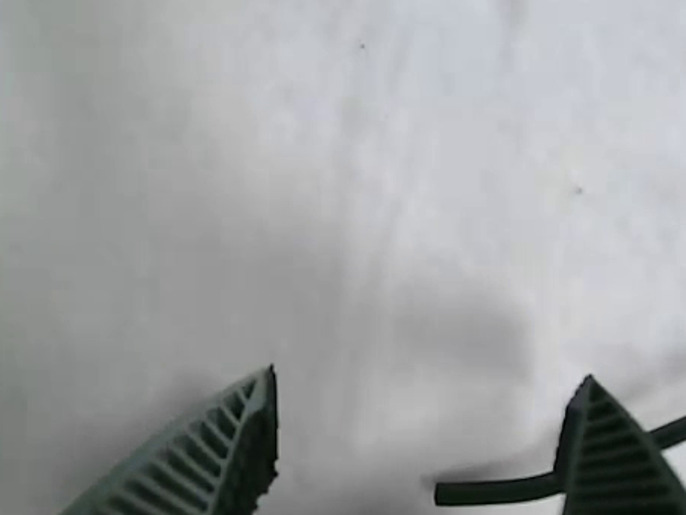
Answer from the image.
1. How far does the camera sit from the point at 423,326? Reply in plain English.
That's 13.9 cm.
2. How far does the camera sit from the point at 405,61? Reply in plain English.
That's 13.5 cm.
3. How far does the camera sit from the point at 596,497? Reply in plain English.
That's 9.3 cm.
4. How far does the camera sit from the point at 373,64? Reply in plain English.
That's 13.7 cm.
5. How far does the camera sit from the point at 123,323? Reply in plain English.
That's 15.2 cm.
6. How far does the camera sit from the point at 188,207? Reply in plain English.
That's 14.7 cm.
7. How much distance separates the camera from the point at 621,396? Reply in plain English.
About 13.2 cm.
